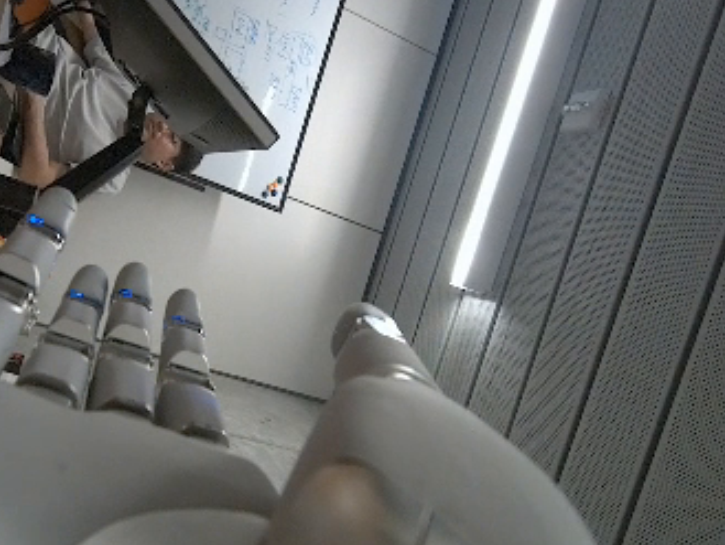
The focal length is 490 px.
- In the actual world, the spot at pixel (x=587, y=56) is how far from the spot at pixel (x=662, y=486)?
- 1.25 m.
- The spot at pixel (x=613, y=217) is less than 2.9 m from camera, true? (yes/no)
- Yes.
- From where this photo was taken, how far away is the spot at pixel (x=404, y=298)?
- 2.36 m.
